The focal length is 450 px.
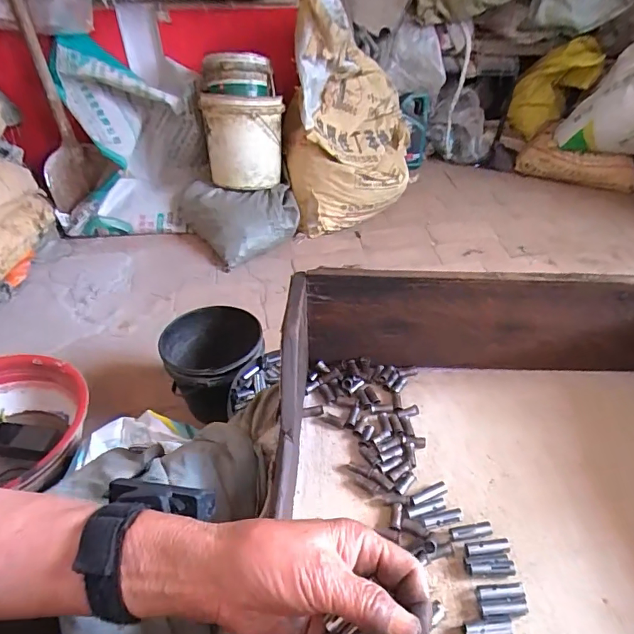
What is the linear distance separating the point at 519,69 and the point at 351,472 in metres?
2.47

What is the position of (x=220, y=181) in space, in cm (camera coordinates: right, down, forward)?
(-32.8, -46.1, 163.3)

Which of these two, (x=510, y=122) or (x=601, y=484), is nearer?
(x=601, y=484)

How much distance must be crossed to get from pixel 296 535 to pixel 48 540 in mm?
145

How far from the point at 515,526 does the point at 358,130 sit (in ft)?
5.28

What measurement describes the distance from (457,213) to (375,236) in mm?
296

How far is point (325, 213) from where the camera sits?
160.7cm

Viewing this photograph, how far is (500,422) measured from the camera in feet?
1.58

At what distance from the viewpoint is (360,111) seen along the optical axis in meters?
1.74

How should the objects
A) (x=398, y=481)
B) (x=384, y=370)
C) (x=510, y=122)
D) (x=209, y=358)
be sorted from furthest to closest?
(x=510, y=122) > (x=209, y=358) > (x=384, y=370) > (x=398, y=481)

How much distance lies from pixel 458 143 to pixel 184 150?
131.2cm

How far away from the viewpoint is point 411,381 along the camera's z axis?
529 mm

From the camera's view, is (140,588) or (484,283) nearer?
(140,588)

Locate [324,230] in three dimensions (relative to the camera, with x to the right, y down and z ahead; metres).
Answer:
(0.032, -0.296, 1.625)

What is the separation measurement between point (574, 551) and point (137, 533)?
35.7 cm

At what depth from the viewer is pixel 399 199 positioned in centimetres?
182.0

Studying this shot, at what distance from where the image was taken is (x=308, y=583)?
216 mm

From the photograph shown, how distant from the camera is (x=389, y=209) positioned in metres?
1.74

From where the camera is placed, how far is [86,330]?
1238 millimetres

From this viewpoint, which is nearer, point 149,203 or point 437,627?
point 437,627

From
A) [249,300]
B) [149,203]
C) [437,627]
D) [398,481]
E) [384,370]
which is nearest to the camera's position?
[437,627]

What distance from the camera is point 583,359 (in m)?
0.52

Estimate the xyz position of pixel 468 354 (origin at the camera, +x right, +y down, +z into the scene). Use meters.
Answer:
(0.184, 0.047, 0.534)
